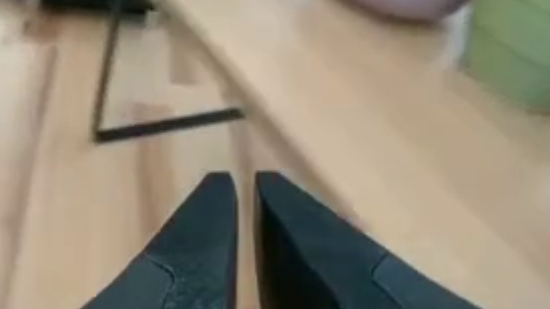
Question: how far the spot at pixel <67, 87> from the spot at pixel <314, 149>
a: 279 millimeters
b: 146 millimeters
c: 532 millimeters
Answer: a: 279 millimeters

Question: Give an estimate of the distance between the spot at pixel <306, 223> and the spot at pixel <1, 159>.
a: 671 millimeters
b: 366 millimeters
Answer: b: 366 millimeters

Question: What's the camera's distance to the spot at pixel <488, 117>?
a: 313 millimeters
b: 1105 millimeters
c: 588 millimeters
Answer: a: 313 millimeters

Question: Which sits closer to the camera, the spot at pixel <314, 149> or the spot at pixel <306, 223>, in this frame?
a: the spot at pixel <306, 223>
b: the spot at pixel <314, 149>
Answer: a: the spot at pixel <306, 223>

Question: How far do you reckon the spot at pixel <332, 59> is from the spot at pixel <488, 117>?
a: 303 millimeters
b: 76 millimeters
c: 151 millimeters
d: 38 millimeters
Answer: b: 76 millimeters

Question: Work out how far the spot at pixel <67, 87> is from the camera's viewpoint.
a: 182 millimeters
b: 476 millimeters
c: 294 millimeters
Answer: b: 476 millimeters

